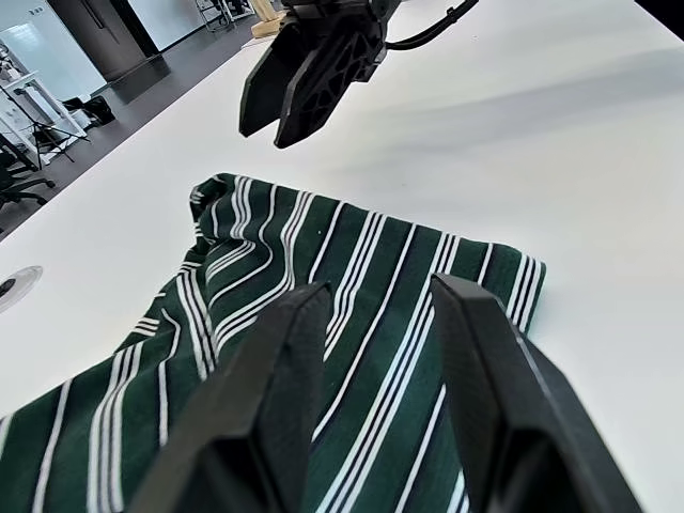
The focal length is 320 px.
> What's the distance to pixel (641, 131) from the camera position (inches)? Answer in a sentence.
The z-distance from the camera to pixel (641, 131) is 9.3 inches.
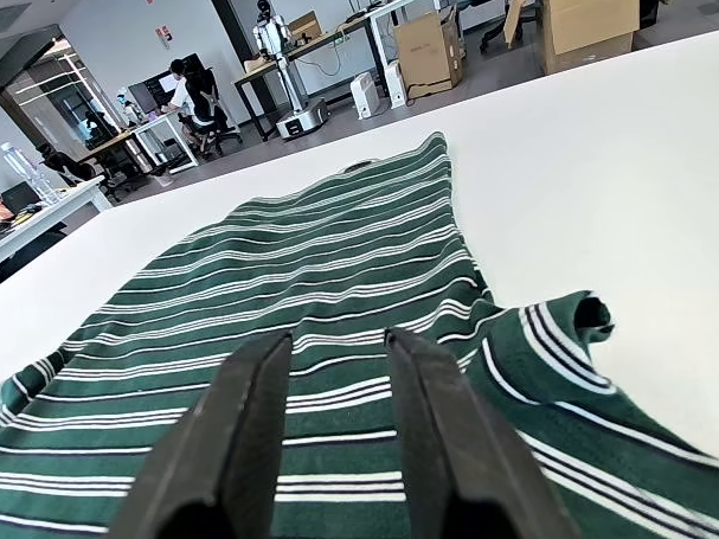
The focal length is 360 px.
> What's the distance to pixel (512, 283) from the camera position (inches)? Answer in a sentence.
The z-distance from the camera to pixel (512, 283) is 8.1 inches.
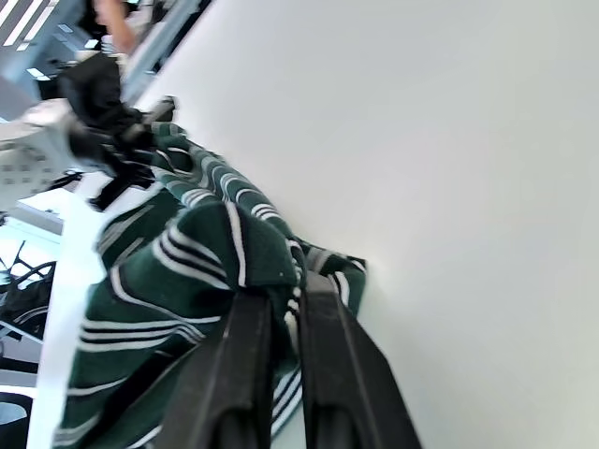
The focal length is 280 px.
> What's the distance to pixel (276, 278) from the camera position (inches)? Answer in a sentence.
The z-distance from the camera to pixel (276, 278) is 2.9 inches.
